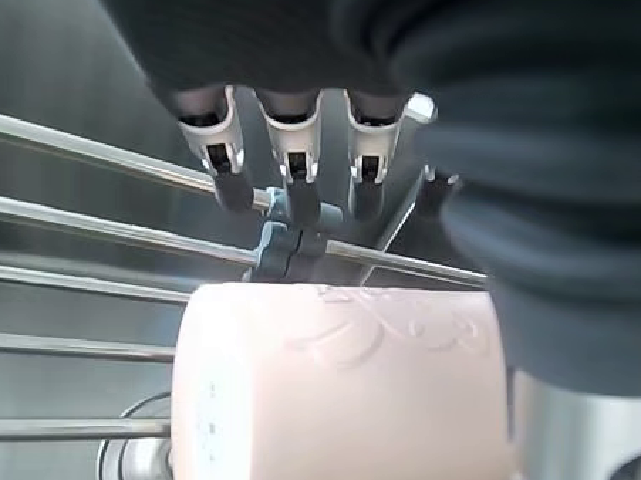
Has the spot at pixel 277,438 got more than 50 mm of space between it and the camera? Yes.
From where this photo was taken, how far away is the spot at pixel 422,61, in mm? Roughly 64 mm.
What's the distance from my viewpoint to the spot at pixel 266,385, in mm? Roughly 107 mm.
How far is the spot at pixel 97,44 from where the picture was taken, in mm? Roughly 299 mm.
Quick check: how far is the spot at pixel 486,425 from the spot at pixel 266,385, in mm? Roughly 70 mm.
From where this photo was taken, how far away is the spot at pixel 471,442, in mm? Roughly 122 mm.
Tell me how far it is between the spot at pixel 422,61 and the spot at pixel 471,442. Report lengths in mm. Roughly 108 mm.
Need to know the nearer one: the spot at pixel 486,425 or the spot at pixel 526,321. The spot at pixel 526,321.
